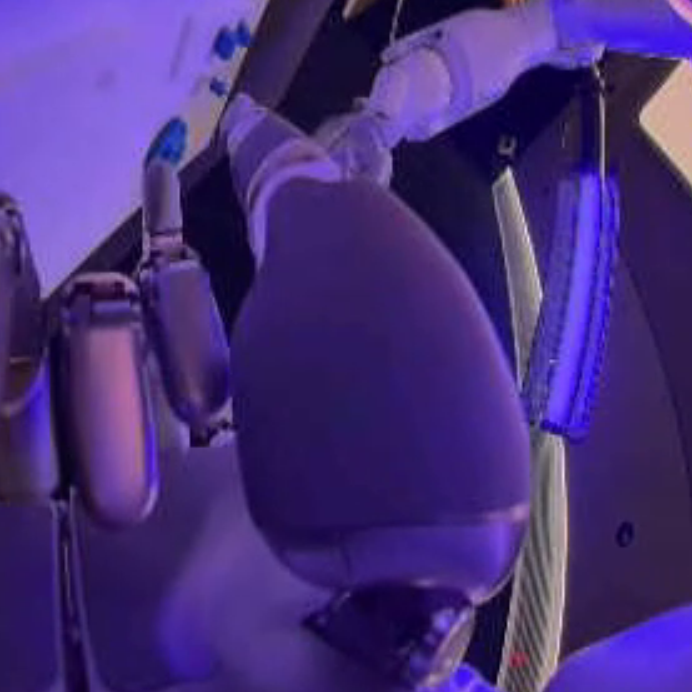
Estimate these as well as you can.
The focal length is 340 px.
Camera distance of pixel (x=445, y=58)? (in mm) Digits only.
376
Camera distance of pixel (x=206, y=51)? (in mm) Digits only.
240
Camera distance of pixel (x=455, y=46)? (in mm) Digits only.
370
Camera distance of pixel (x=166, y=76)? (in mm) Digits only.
207
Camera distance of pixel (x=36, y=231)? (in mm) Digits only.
163
